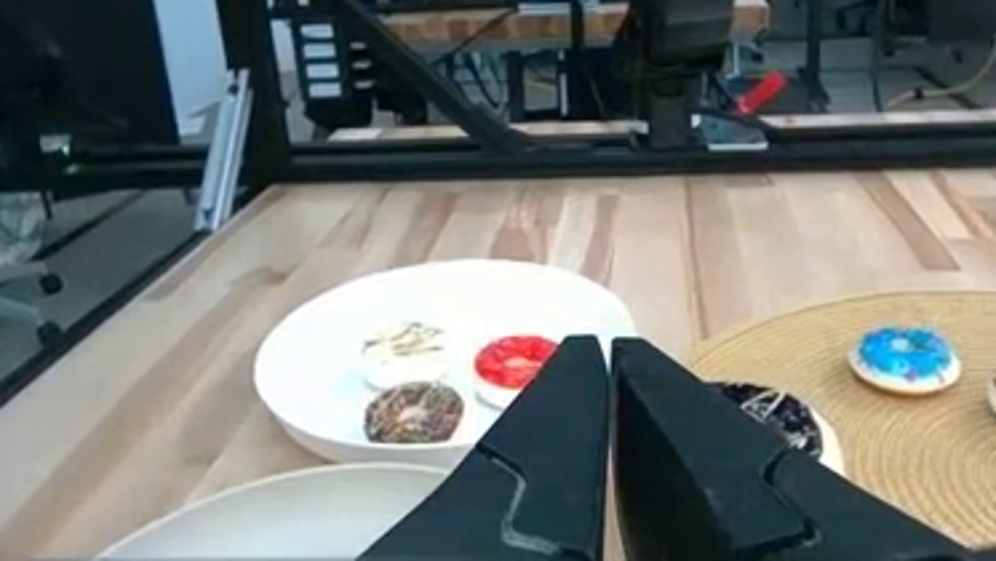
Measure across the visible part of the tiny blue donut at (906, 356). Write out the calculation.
Physical span ~ 4.4 cm
Edge pixels: (858, 357), (954, 357)
Span in the image = 954 - 858 = 96 px
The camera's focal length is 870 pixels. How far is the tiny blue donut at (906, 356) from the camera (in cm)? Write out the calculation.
Depth = focal length * physical span / span in the image = 870 * 4.4 / 96 = 39.9 cm
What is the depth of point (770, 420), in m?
0.356
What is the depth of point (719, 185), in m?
0.723
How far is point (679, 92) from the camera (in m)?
0.742
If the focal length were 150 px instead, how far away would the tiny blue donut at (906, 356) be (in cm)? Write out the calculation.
Depth = focal length * physical span / span in the image = 150 * 4.4 / 96 = 6.9 cm
